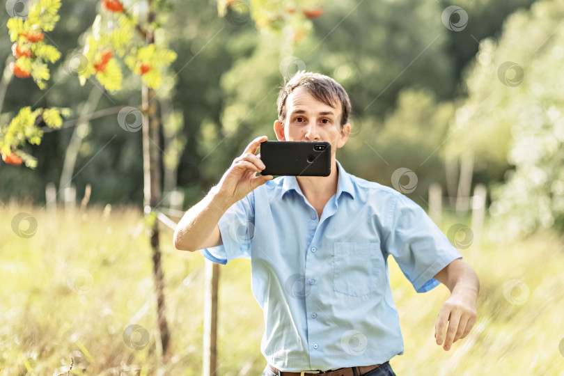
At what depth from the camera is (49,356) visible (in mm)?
3168

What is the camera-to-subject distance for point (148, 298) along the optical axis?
12.9 ft

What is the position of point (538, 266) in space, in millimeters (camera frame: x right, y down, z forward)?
(2898, 885, 6227)

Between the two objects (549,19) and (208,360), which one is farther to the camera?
(549,19)

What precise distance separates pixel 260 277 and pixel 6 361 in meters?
1.78

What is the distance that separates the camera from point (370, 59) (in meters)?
22.8

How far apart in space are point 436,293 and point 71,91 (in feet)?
50.9

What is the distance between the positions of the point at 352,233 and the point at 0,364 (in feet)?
6.98

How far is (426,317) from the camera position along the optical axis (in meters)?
4.76

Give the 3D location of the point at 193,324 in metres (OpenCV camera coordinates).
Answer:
(-0.62, 0.96, 3.85)

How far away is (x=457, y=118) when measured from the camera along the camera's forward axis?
2105 cm

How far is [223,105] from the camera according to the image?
71.6 ft

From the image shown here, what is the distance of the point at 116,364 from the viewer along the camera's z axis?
10.6 feet

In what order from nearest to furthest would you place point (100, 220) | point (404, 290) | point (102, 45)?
point (102, 45)
point (404, 290)
point (100, 220)

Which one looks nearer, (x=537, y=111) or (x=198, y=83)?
(x=537, y=111)

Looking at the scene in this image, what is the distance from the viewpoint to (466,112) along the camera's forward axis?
19.9 metres

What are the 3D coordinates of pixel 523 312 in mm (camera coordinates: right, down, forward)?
(1932, 992, 4402)

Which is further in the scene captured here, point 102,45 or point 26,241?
point 26,241

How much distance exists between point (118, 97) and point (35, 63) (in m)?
16.0

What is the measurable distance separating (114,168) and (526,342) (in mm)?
17261

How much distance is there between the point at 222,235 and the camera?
6.29ft

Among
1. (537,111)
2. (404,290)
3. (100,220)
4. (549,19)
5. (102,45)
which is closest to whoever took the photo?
(102,45)

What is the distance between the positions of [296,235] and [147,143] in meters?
1.80
